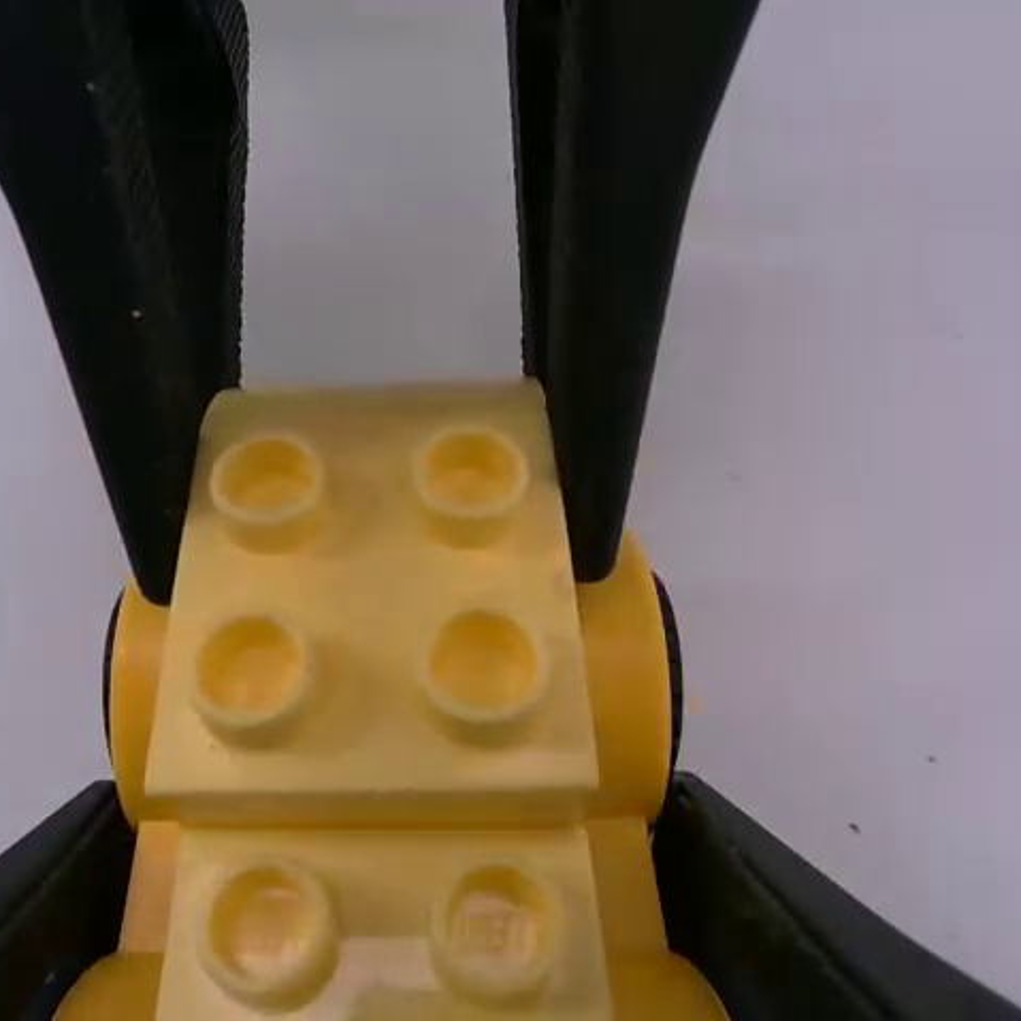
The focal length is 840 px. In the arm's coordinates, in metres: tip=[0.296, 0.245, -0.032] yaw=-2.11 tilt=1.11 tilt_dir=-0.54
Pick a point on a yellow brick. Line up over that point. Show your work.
Yellow brick: pixel (378, 721)
Where the gripper would land: (392, 825)
Offset right in the picture ≈ -0.001 m
Offset up in the picture ≈ -0.005 m (measured in the arm's xy plane; from this camera angle, the point appears above the landing spot)
Picture right, in the arm's axes = (cos(yaw), sin(yaw)) = (cos(-2.11), sin(-2.11)) = (-0.513, -0.858)
Picture up, in the arm's axes = (-sin(yaw), cos(yaw)) = (0.858, -0.513)
Move = offset right * picture right + offset up * picture up = -0.001 * (-0.513, -0.858) + (-0.005) * (0.858, -0.513) = (-0.004, 0.003) m
Goal = tip + move = (0.296, 0.245) + (-0.004, 0.003) = (0.292, 0.248) m
Length of the move = sqrt((-0.004)^2 + 0.003^2) = 0.005 m
Already lined up (within 0.02 m)? 0.005 < 0.02, so yes
